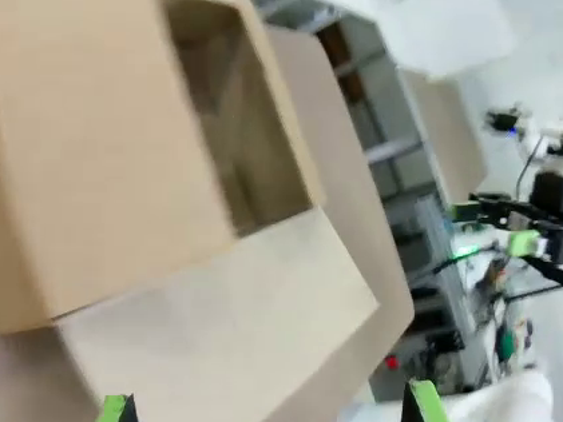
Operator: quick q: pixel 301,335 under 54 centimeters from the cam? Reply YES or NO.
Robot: YES.
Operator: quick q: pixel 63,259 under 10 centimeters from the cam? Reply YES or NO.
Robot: NO.
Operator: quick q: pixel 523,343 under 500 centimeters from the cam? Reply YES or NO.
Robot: YES.
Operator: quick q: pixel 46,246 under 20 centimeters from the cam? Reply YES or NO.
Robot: NO.
